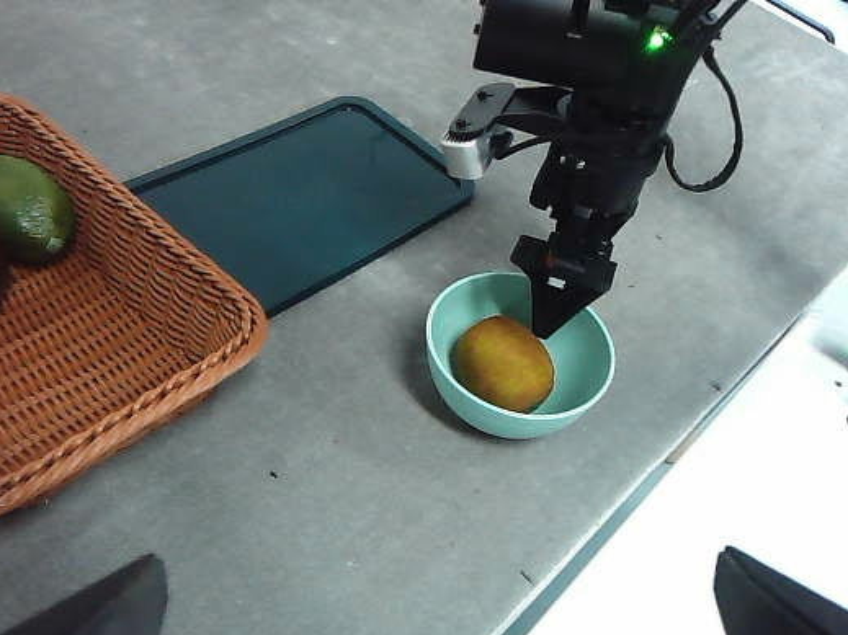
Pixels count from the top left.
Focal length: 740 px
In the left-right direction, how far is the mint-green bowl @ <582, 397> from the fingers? 8.6cm right
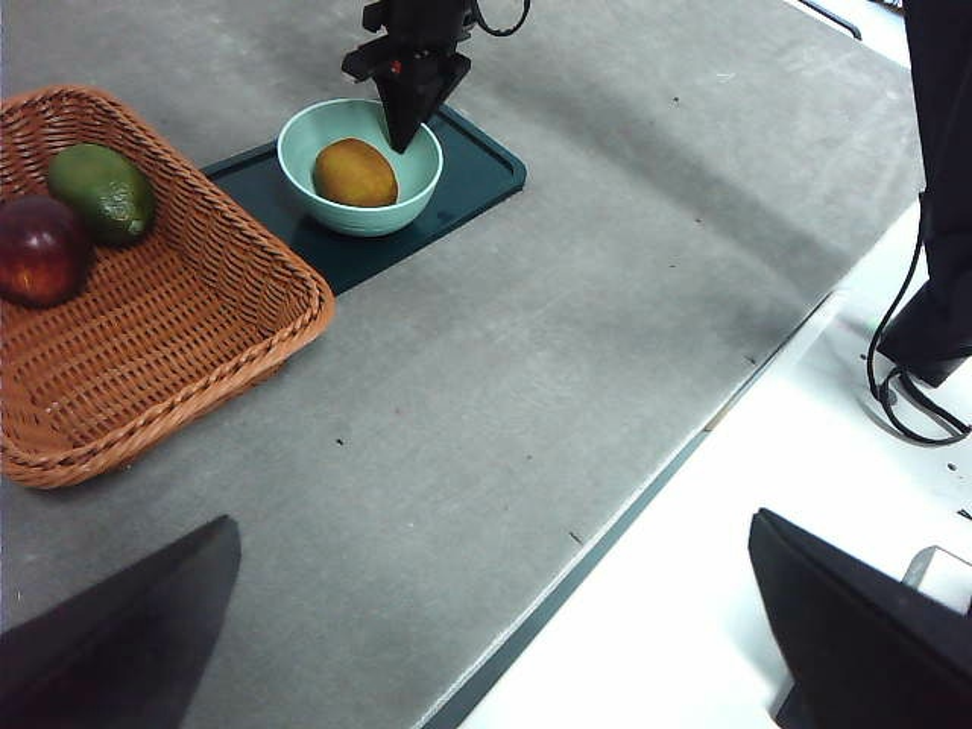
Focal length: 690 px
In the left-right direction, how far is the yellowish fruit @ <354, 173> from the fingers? 10.8cm left
